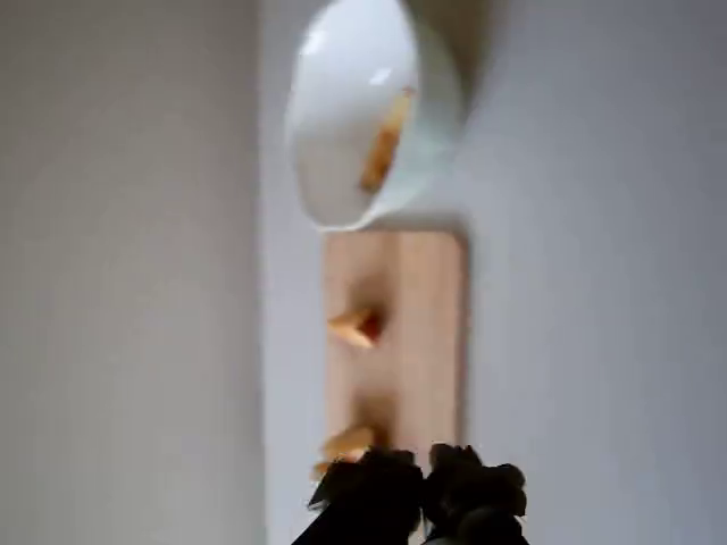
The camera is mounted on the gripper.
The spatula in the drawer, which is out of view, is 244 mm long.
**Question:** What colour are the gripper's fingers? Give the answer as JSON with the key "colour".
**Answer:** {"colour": "black"}

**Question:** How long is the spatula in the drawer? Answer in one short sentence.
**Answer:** The spatula in the drawer is 244 mm long.

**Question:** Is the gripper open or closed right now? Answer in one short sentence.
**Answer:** The gripper looks nearly closed, with only a narrow gap between its fingers.

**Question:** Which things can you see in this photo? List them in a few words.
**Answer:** Bowl, wooden board, yellowish-orange pieces, gripper fingers

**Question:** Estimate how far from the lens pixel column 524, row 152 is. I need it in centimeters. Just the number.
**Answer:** 17.0

